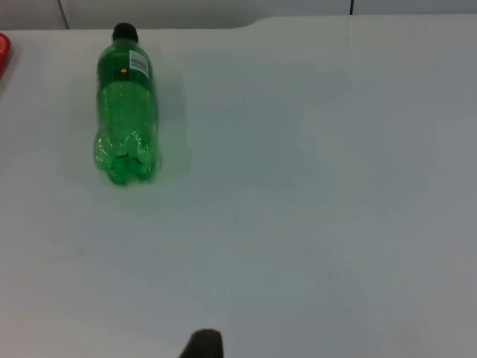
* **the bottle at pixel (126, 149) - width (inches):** 2.4
